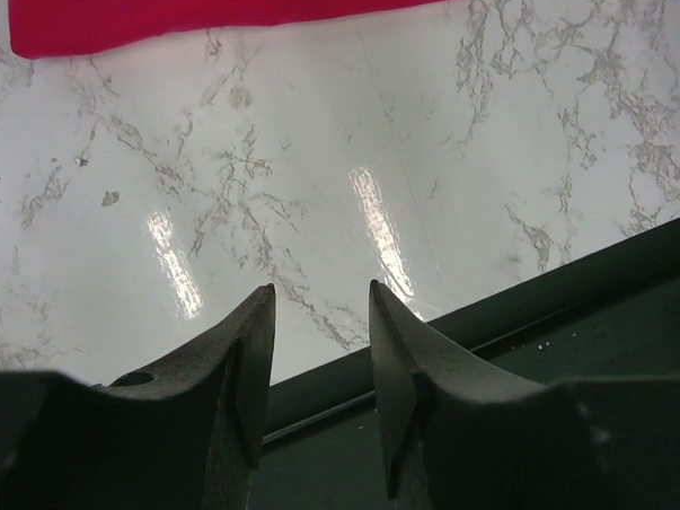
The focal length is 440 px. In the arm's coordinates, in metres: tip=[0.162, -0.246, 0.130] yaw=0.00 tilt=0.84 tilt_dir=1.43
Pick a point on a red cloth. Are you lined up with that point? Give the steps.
Red cloth: pixel (64, 10)
Going straight down, the gripper lands at: (292, 261)
Offset right in the picture ~ -0.114 m
Offset up in the picture ~ 0.129 m
Picture right, in the arm's axes = (cos(yaw), sin(yaw)) = (cos(0.00), sin(0.00)) = (1.000, 0.000)
Picture up, in the arm's axes = (-sin(yaw), cos(yaw)) = (0.000, 1.000)
Move = offset right * picture right + offset up * picture up = -0.114 * (1.000, 0.000) + 0.129 * (0.000, 1.000) = (-0.114, 0.129) m
Target = tip + move = (0.162, -0.246) + (-0.114, 0.129) = (0.048, -0.117) m
Length of the move = sqrt((-0.114)**2 + 0.129**2) = 0.172 m
Lined up (within 0.02 m)? 0.172 >= 0.02, so no
